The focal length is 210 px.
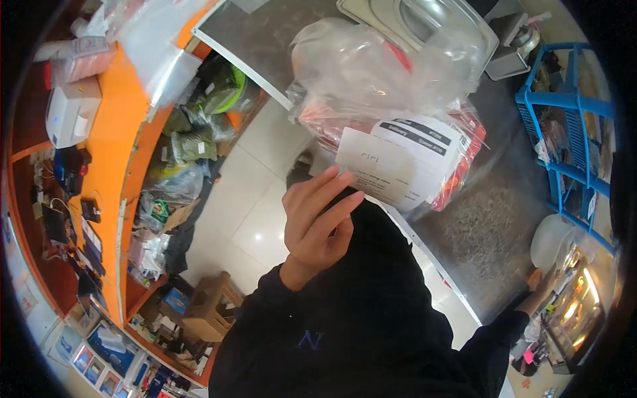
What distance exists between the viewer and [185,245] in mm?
1289

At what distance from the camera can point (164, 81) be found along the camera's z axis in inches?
10.71

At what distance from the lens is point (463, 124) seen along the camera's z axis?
0.514 feet

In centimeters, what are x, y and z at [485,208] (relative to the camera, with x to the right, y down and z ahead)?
(35.1, 2.3, 31.0)

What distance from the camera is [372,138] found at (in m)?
0.16

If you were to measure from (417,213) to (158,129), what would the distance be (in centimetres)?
57.3

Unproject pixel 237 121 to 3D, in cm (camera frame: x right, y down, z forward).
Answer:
(-37.7, -37.3, 91.1)

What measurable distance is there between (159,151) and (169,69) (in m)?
0.77

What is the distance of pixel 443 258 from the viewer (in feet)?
1.15

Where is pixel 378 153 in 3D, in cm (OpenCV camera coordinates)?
(5.6, -3.8, 16.9)

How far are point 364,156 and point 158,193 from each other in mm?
987

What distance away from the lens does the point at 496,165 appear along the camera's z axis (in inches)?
11.06

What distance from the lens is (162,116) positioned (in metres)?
0.34

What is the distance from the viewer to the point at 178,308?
3.943 feet

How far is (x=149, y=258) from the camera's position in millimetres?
1030

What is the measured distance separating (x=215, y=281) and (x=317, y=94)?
164.9 cm
